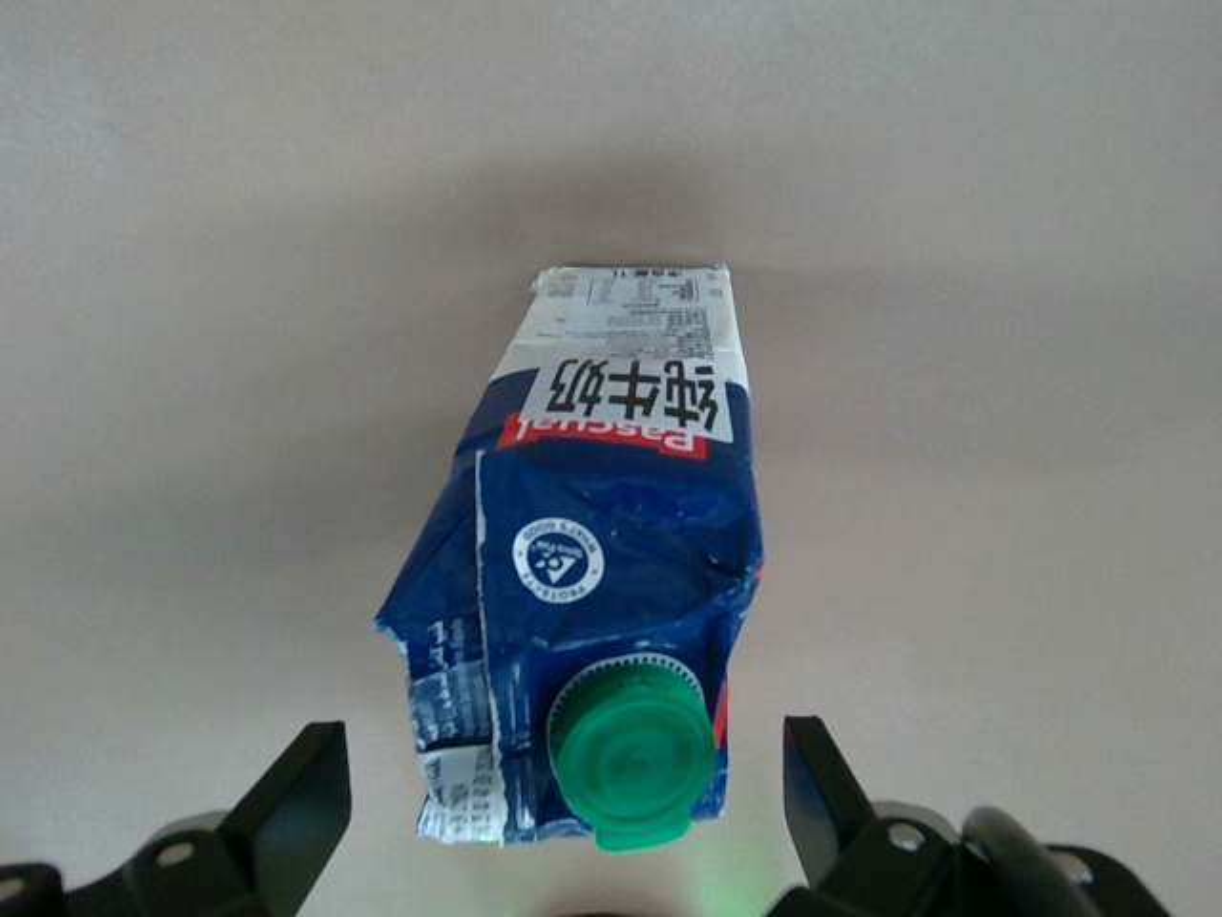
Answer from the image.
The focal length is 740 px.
In the real world, how wide is the green cap seen at <629, 767>?
[A] 12.1 cm [B] 2.9 cm [C] 5.9 cm
B
depth of the green cap seen at <629, 767>
[A] 13.0 cm [B] 25.9 cm
A
